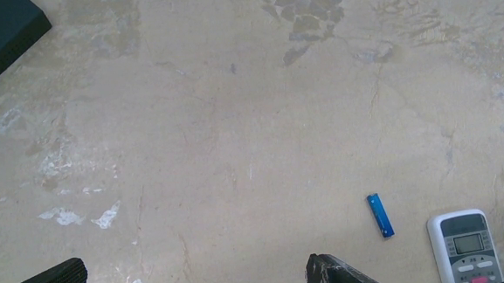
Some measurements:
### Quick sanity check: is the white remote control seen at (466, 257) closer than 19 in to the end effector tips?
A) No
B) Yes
B

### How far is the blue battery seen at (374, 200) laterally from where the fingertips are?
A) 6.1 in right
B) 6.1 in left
A

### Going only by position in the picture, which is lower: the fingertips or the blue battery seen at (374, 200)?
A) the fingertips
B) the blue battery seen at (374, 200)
A

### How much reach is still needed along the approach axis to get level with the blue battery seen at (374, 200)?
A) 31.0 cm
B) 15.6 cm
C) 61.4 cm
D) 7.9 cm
B

